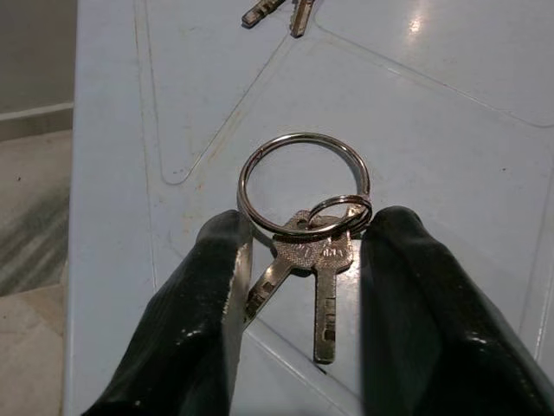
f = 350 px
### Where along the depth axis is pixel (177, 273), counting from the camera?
71 millimeters

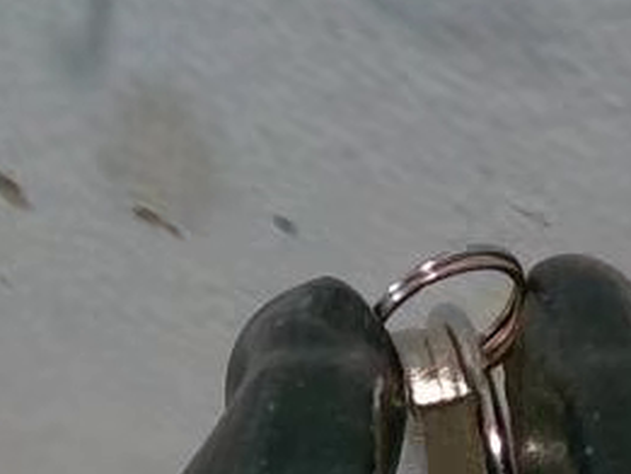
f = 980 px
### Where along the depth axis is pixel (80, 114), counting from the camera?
167 millimeters

